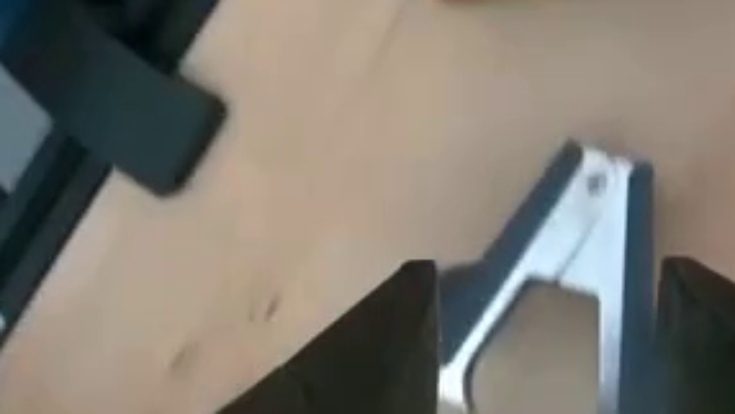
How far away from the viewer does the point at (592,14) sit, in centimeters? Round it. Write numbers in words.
Sixteen centimetres.
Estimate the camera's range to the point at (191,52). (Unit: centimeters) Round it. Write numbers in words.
Twenty centimetres.
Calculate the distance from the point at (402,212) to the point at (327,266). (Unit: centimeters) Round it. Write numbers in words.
Two centimetres.
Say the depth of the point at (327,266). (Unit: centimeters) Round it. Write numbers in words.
Nineteen centimetres.
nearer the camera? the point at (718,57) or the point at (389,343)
The point at (389,343).
